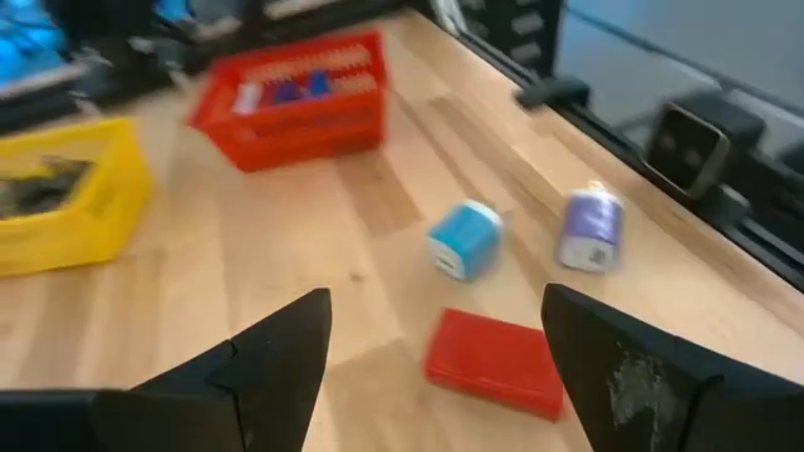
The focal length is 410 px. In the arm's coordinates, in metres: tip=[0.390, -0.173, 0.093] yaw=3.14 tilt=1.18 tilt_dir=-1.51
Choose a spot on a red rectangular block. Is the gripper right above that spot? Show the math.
Red rectangular block: at (490, 359)
Where the gripper would land: (465, 438)
Gap right in the image ≈ 0.015 m
Gap up in the image ≈ 0.027 m
Image right, in the arm's axes = (cos(yaw), sin(yaw)) = (cos(3.14), sin(3.14)) = (-1.000, 0.002)
Image up, in the arm's axes = (-sin(yaw), cos(yaw)) = (-0.002, -1.000)
Move = gap right · image right + gap up · image up = 0.015 · (-1.000, 0.002) + 0.027 · (-0.002, -1.000) = (-0.015, -0.027) m
Goal = tip + move = (0.390, -0.173) + (-0.015, -0.027) = (0.375, -0.200) m
Length of the move = √((-0.015)² + (-0.027)²) = 0.031 m
Lined up (within 0.02 m)? 0.031 ≥ 0.02, so no
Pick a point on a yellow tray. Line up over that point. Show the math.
Yellow tray: at (73, 236)
Where the gripper would land: (465, 438)
Gap right in the image ≈ -0.238 m
Gap up in the image ≈ 0.124 m
Image right, in the arm's axes = (cos(yaw), sin(yaw)) = (cos(3.14), sin(3.14)) = (-1.000, 0.002)
Image up, in the arm's axes = (-sin(yaw), cos(yaw)) = (-0.002, -1.000)
Move = gap right · image right + gap up · image up = -0.238 · (-1.000, 0.002) + 0.124 · (-0.002, -1.000) = (0.238, -0.124) m
Goal = tip + move = (0.390, -0.173) + (0.238, -0.124) = (0.628, -0.297) m
Length of the move = √(0.238² + (-0.124)²) = 0.268 m
Already lined up (within 0.02 m)? 0.268 ≥ 0.02, so no
